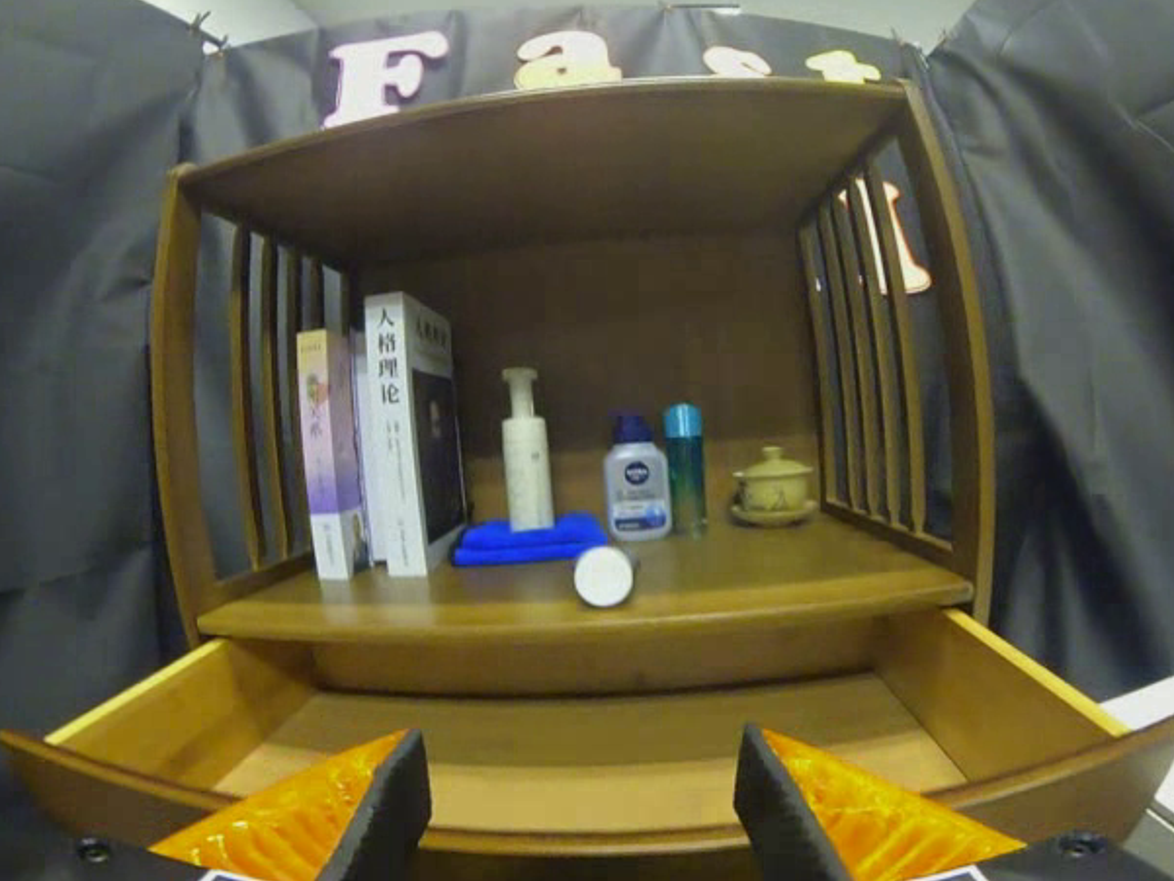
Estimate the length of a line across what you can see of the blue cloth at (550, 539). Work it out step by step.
Physical size ≈ 13.2 cm
Edge pixels: (457, 548), (606, 534)
Size in pixels = √((606 − 457)² + (548 − 534)²) = 150 px
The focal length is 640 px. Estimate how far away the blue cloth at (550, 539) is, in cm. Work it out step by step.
Depth = focal length × physical size ÷ size in pixels = 640 × 13.2 ÷ 150 = 56.3 cm
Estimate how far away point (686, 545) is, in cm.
55.7
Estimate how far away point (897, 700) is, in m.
0.403
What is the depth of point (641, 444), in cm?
59.1
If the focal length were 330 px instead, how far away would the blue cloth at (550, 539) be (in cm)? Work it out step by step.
Depth = focal length × physical size ÷ size in pixels = 330 × 13.2 ÷ 150 = 29.0 cm
